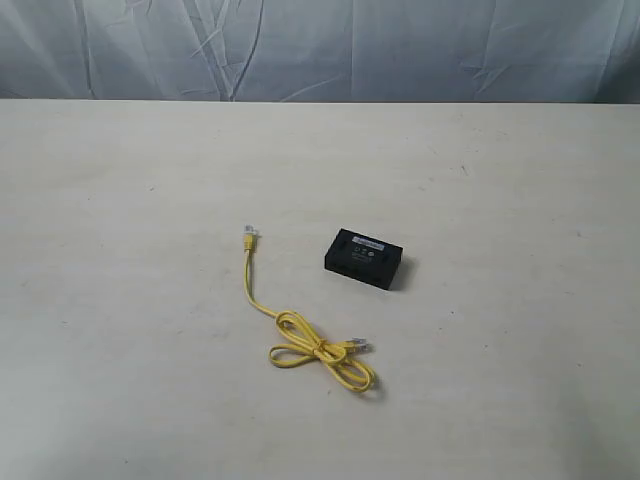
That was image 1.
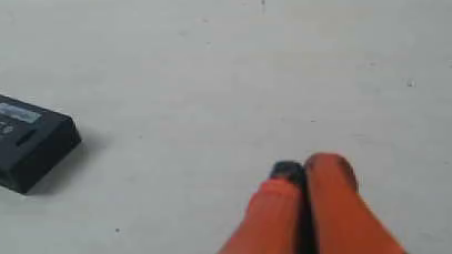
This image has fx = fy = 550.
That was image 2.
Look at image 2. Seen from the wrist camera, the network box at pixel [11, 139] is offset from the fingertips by 7 inches left.
